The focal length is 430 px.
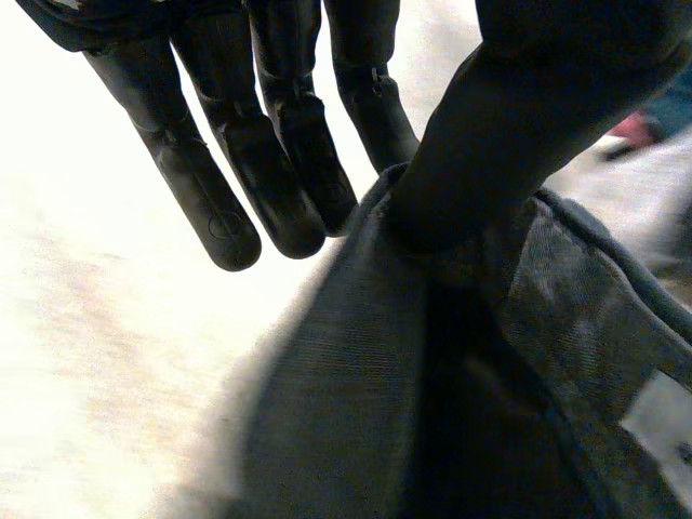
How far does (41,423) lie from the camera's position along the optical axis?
47.0 cm

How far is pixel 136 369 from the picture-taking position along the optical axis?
0.536 meters

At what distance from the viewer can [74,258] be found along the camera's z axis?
534mm

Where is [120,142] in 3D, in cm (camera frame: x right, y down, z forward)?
(-32.6, -17.5, 60.7)

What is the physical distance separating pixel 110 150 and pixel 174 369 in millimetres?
320

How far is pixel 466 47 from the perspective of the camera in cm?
120.2

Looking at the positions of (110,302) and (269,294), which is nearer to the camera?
(110,302)

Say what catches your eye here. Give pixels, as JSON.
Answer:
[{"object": "dark garment", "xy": [378, 411]}, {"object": "white label", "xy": [660, 415]}]

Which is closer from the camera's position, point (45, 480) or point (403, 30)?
point (45, 480)

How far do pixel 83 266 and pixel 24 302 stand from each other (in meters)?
0.074

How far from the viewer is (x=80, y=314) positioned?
52.0 centimetres

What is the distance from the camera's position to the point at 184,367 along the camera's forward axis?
0.567 m

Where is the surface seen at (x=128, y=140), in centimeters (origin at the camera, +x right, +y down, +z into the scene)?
(-31.9, -18.0, 61.5)

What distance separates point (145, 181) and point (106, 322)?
0.687 feet

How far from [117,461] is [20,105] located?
1.545 ft

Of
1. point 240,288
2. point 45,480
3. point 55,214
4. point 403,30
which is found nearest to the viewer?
point 45,480

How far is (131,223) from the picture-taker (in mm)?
584

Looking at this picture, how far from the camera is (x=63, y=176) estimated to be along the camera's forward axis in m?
0.554
